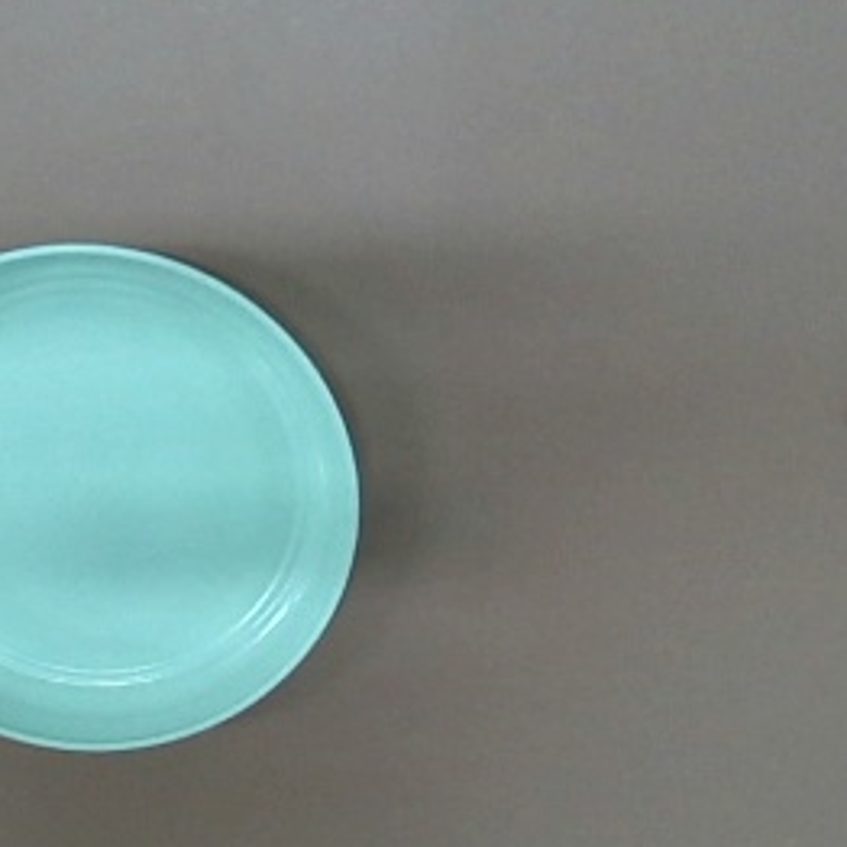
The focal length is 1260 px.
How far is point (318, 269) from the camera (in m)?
0.459
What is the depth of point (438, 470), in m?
0.484
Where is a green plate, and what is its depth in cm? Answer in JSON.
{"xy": [85, 467], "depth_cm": 47.4}
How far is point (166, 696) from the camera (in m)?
0.492
